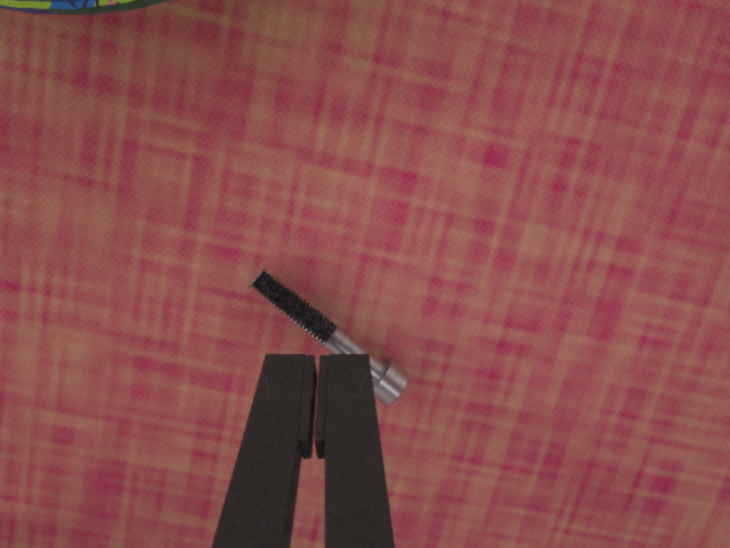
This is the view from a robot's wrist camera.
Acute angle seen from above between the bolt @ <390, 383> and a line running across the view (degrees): 41 deg
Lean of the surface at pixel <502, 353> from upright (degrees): 90 deg
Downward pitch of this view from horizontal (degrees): 77 deg
